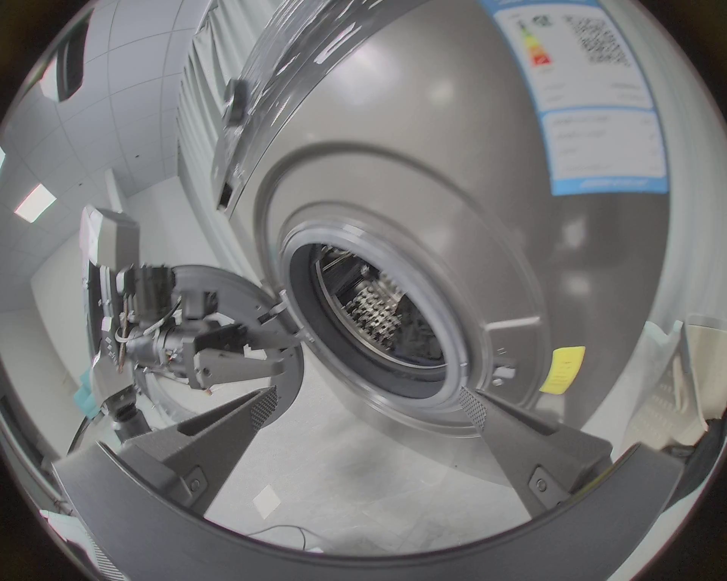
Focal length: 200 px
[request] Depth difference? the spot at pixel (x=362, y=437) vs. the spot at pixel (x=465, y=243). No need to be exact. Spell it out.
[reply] Four hundred forty-five millimetres
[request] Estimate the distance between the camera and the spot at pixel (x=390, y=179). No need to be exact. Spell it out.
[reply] One hundred nineteen millimetres
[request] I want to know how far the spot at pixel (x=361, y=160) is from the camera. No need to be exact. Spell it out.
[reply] One hundred twenty-three millimetres
